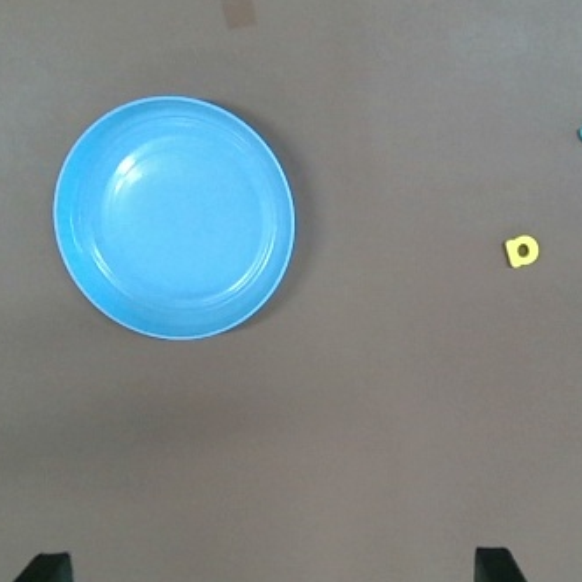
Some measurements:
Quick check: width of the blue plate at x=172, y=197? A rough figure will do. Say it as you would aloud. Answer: one hundred ninety-five millimetres
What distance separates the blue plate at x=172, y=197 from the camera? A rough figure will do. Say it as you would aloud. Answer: five hundred sixty-seven millimetres
